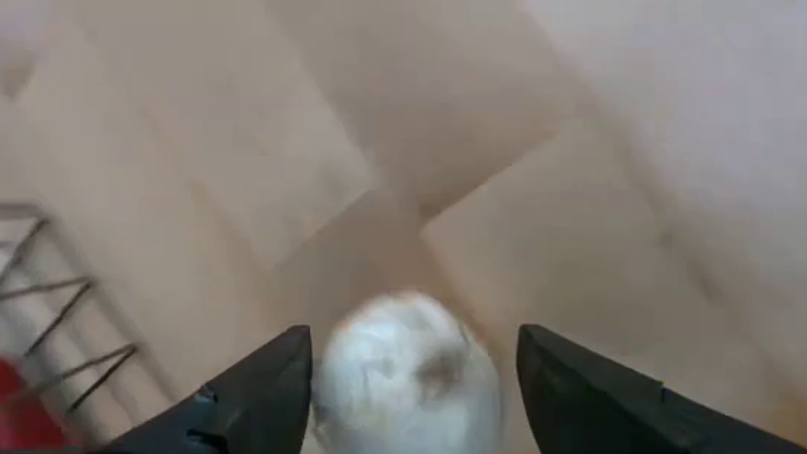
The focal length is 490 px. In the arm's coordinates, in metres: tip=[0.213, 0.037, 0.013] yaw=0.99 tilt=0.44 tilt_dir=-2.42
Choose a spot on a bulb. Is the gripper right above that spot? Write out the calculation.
Bulb: at (407, 399)
Spot straight below the gripper: (415, 348)
Error right in the picture ≈ 0.005 m
Error up in the picture ≈ -0.002 m
Picture right, in the arm's axes = (cos(yaw), sin(yaw)) = (cos(0.99), sin(0.99)) = (0.549, 0.836)
Picture up, in the arm's axes = (-sin(yaw), cos(yaw)) = (-0.836, 0.549)
Move = error right · picture right + error up · picture up = 0.005 · (0.549, 0.836) + (-0.002) · (-0.836, 0.549) = (0.004, 0.003) m
Goal = tip + move = (0.213, 0.037) + (0.004, 0.003) = (0.217, 0.040) m
Length of the move = √(0.004² + 0.003²) = 0.005 m
Lined up (within 0.02 m)? 0.005 < 0.02, so yes
